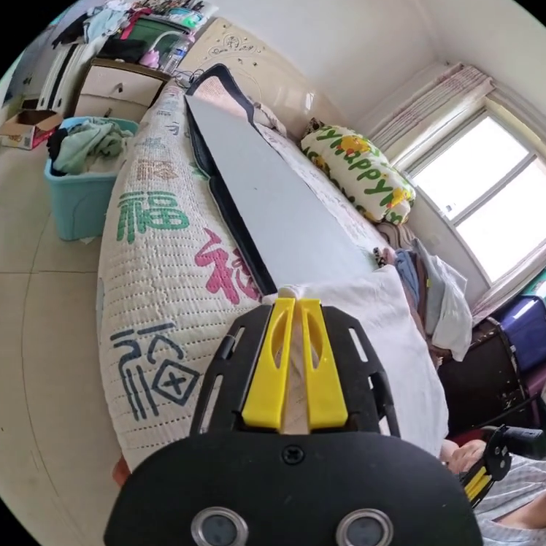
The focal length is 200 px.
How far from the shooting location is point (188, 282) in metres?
0.21

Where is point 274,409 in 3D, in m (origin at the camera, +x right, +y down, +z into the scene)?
(0.000, 0.045, 0.059)

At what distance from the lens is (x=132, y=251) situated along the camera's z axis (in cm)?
20.0

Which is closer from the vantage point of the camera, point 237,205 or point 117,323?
point 117,323

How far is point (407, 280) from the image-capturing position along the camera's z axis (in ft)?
2.22

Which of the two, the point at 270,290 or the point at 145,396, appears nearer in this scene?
the point at 145,396

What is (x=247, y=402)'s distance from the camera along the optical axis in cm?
6.2

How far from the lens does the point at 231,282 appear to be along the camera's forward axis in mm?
243

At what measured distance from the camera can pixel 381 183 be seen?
1.38m

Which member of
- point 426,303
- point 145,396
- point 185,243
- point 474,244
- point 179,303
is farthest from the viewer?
point 474,244

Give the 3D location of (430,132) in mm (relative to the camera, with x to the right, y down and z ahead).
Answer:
(1589, -1567, 1473)

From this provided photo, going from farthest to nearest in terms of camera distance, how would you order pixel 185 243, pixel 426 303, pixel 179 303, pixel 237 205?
pixel 426 303 > pixel 237 205 > pixel 185 243 > pixel 179 303

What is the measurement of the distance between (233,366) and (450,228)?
2230mm

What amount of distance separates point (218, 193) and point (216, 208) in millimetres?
35

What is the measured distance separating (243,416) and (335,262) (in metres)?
0.42

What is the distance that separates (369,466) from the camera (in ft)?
0.11

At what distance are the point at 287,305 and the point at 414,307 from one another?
0.71 meters

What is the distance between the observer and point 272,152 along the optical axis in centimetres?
85.2

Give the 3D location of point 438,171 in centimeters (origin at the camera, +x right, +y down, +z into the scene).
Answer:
(179.0, -121.0, 166.3)

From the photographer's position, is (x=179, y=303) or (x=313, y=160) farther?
(x=313, y=160)

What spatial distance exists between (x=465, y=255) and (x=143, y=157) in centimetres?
224.9

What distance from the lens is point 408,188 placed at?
54.95 inches

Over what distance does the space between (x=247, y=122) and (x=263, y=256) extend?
1.33 m
